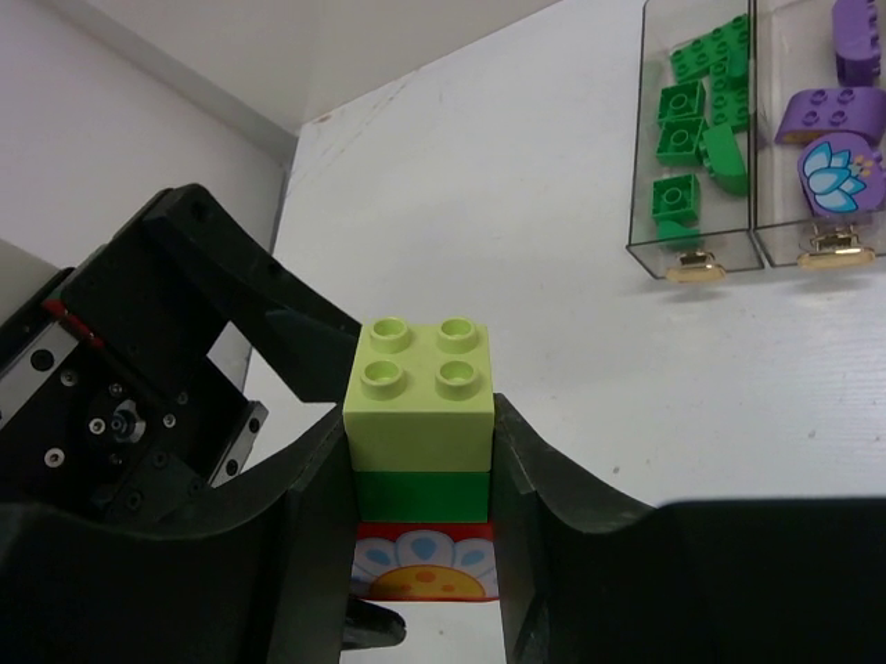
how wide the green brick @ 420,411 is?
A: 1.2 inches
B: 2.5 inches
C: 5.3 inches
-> A
